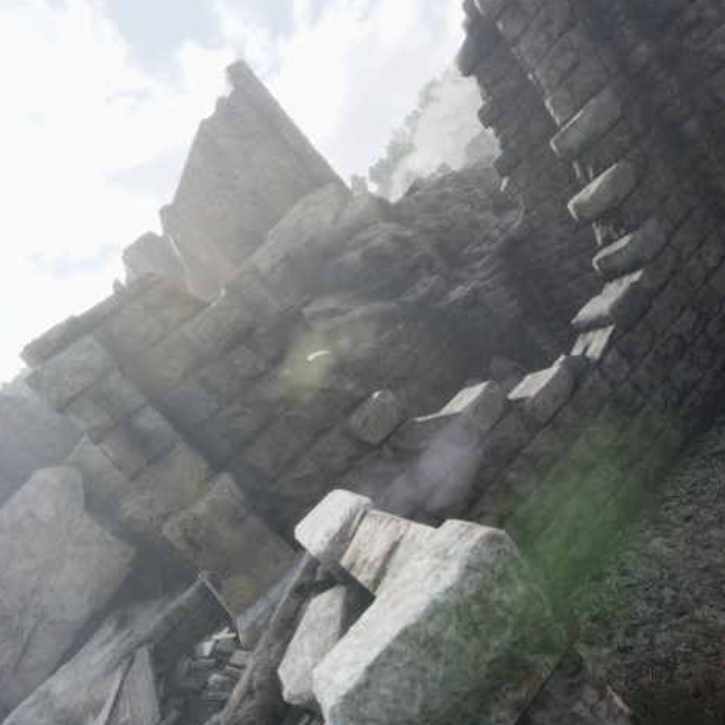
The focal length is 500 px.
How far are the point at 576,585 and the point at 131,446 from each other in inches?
222

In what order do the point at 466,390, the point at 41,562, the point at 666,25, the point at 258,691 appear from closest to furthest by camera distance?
the point at 258,691 < the point at 466,390 < the point at 666,25 < the point at 41,562

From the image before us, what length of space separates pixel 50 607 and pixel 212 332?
17.5 metres

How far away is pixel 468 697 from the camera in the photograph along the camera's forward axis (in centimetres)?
87

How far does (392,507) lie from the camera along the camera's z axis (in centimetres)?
570

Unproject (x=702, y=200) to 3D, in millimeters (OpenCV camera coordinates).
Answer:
(5415, -2545, 8146)

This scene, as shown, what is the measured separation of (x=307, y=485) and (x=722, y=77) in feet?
26.9

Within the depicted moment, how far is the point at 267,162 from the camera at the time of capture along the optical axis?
31.7 metres

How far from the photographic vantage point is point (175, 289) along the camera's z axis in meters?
5.41

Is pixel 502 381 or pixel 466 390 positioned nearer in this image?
pixel 466 390

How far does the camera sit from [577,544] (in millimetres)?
6390

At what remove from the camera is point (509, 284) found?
12.7 m

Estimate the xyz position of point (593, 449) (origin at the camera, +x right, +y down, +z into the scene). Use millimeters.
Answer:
(3176, 1221, 6750)

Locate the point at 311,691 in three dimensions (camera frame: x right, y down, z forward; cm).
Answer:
(-16, 101, 145)

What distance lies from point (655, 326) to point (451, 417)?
371 centimetres

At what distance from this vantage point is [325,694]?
2.86ft

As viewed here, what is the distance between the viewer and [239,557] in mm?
4448

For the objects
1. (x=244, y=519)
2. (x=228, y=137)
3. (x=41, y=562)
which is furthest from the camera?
(x=228, y=137)

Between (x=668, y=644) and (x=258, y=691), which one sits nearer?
(x=258, y=691)

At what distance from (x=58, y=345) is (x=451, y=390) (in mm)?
13807

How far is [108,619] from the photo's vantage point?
54.4ft

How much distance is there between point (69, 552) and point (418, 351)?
14.6 meters

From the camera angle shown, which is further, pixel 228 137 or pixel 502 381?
pixel 228 137
